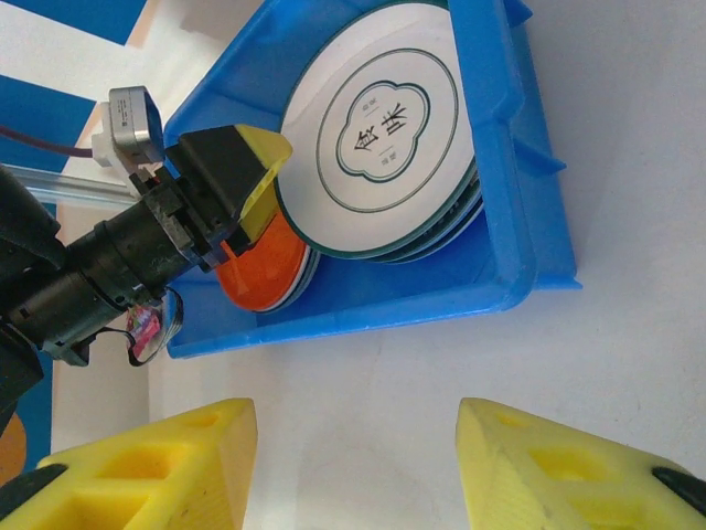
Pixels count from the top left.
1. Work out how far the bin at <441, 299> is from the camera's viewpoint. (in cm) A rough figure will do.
It's about 18 cm away.
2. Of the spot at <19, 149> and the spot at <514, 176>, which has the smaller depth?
The spot at <514, 176> sits closer.
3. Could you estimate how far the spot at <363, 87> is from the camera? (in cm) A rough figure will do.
I'd say 31 cm.
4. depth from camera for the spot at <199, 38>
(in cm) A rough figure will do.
Estimated at 48 cm.
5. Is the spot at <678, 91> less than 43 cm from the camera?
yes
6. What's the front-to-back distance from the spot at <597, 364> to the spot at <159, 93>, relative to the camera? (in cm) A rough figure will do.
Approximately 34 cm.
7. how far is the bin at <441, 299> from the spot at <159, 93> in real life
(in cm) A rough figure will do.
Around 54 cm.
